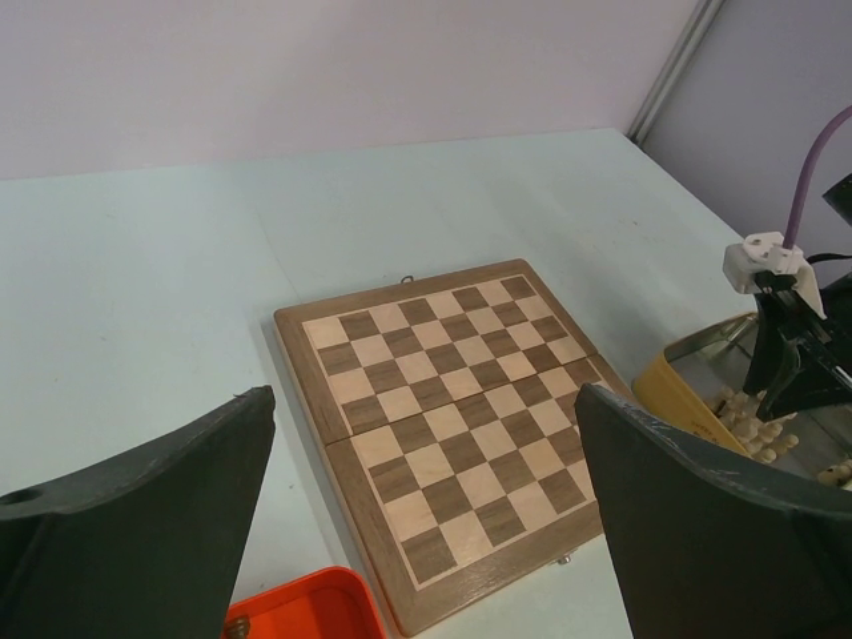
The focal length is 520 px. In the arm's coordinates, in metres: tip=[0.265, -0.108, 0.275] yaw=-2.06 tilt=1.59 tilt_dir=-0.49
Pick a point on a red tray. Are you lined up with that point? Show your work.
Red tray: at (326, 605)
Where the gripper would land if it went straight down: (351, 591)
Gap right in the image ≈ -0.013 m
Gap up in the image ≈ 0.000 m
Image right, in the arm's axes = (cos(yaw), sin(yaw)) = (cos(-2.06), sin(-2.06)) = (-0.470, -0.883)
Image up, in the arm's axes = (-sin(yaw), cos(yaw)) = (0.883, -0.470)
Move = gap right * image right + gap up * image up = -0.013 * (-0.470, -0.883) + 0.000 * (0.883, -0.470) = (0.006, 0.011) m
New position = tip + move = (0.265, -0.108) + (0.006, 0.011) = (0.271, -0.097) m
Length of the move = sqrt(0.006^2 + 0.011^2) = 0.013 m
Lined up (within 0.02 m)? 0.013 < 0.02, so yes
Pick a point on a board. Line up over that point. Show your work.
Board: at (439, 382)
Where the gripper would land if it went straight down: (351, 591)
Gap right in the image ≈ 0.062 m
Gap up in the image ≈ 0.176 m
Image right, in the arm's axes = (cos(yaw), sin(yaw)) = (cos(-2.06), sin(-2.06)) = (-0.470, -0.883)
Image up, in the arm's axes = (-sin(yaw), cos(yaw)) = (0.883, -0.470)
Move = gap right * image right + gap up * image up = 0.062 * (-0.470, -0.883) + 0.176 * (0.883, -0.470) = (0.126, -0.137) m
New position = tip + move = (0.265, -0.108) + (0.126, -0.137) = (0.391, -0.245) m
Length of the move = sqrt(0.126^2 + (-0.137)^2) = 0.186 m
Lined up before moving (within 0.02 m)? 0.186 >= 0.02, so no
